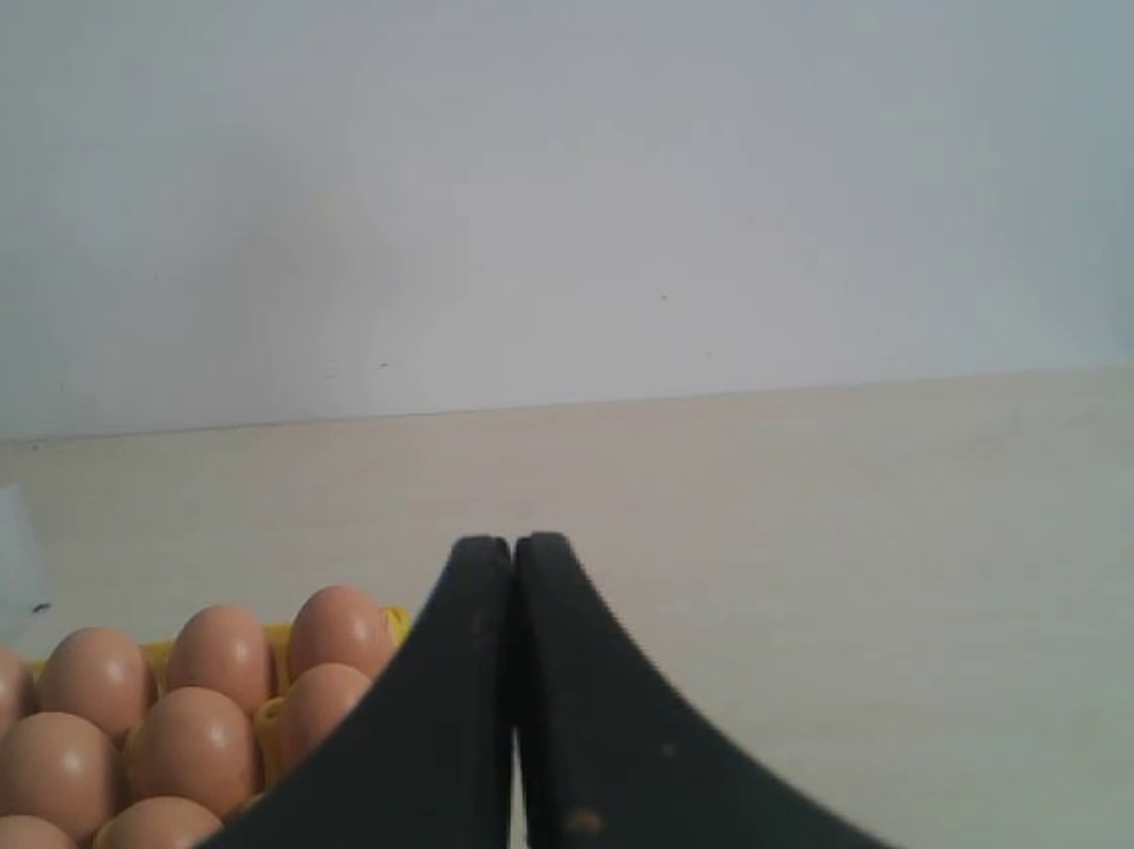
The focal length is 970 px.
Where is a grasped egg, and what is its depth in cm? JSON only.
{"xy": [194, 749], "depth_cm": 32.8}
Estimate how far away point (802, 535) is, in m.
0.542
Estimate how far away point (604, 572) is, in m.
0.522
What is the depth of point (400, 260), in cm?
68.2
